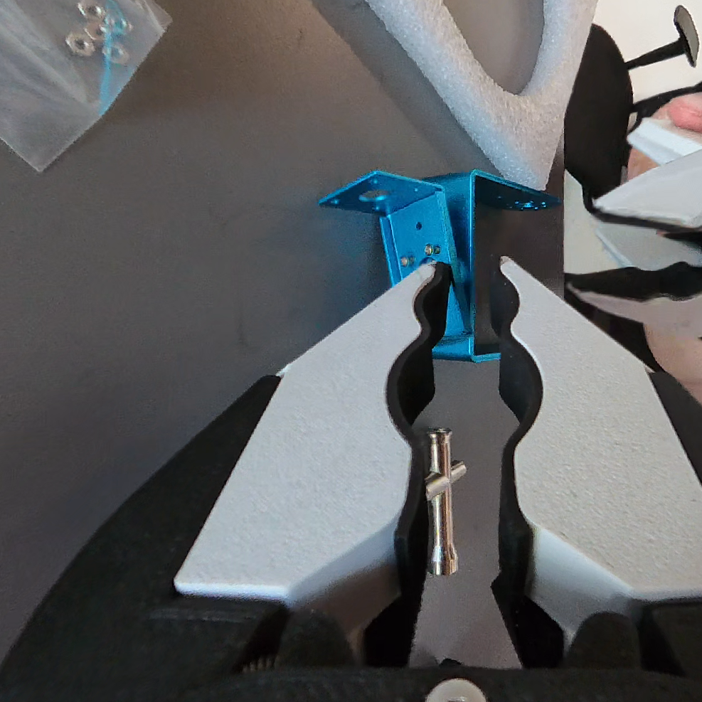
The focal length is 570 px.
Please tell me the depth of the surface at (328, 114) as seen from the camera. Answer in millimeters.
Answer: 155mm
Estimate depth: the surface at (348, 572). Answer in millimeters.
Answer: 70mm
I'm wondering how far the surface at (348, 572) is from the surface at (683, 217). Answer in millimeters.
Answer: 130mm
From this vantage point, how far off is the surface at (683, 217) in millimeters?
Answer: 139mm
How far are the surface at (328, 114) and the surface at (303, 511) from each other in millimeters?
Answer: 114mm
